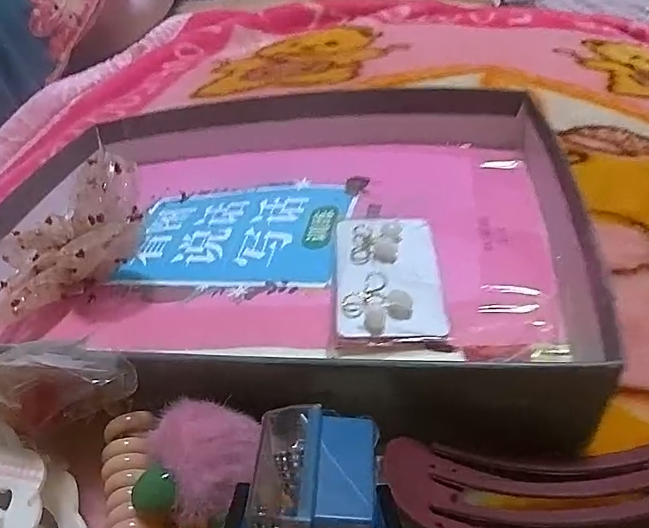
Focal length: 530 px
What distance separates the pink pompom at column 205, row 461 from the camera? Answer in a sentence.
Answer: The pink pompom at column 205, row 461 lies at roughly 12.6 cm from the camera.
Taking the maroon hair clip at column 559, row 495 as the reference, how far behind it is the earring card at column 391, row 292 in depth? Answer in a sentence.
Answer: With the maroon hair clip at column 559, row 495 set to zero depth, the earring card at column 391, row 292 sits at 6.8 cm.
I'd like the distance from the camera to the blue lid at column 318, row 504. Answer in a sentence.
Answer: The distance from the camera to the blue lid at column 318, row 504 is 9.5 cm.
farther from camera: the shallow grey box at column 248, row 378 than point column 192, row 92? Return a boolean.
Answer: false
